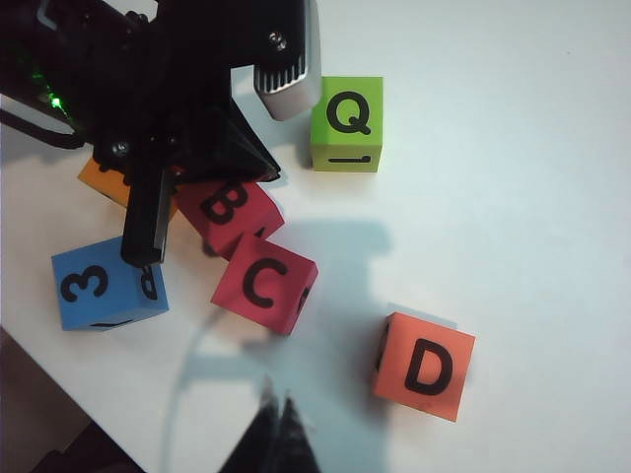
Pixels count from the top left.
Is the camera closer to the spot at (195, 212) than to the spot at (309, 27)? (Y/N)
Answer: N
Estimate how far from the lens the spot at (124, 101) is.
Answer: 19.4 centimeters
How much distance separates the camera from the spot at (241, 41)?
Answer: 17.3 centimeters
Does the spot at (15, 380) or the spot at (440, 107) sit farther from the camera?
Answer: the spot at (15, 380)
